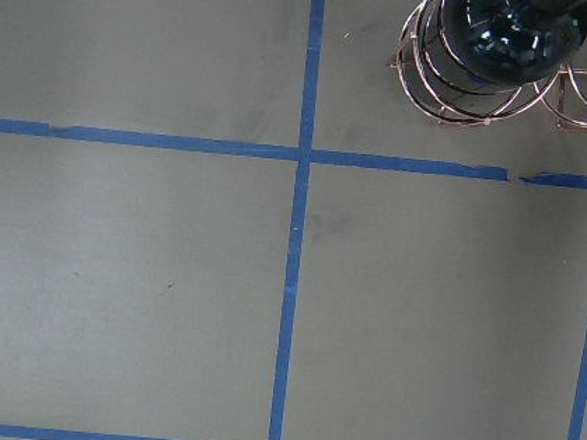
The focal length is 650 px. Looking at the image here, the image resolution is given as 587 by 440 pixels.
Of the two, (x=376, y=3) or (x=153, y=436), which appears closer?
(x=376, y=3)

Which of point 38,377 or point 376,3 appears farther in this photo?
point 38,377

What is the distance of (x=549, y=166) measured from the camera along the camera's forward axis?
0.483 metres

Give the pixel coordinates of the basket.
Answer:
(484, 101)

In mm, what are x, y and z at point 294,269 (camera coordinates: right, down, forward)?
(1, 38, 496)

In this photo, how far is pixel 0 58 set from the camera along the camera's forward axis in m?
0.482

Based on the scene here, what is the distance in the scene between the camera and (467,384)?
50.4 cm

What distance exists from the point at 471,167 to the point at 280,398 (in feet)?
0.761

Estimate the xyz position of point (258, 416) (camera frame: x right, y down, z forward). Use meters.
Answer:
(-0.028, 0.156, 0.510)

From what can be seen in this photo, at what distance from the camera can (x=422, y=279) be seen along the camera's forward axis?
0.495 meters

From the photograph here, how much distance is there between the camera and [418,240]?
491 millimetres

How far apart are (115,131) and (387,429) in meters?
0.312

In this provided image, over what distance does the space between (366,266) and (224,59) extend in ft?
0.613

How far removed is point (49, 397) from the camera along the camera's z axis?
0.512 meters

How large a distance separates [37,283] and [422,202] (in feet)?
0.988

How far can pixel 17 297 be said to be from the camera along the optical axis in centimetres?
50.3

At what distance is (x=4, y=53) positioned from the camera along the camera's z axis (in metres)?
0.482

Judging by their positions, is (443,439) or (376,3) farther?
(443,439)
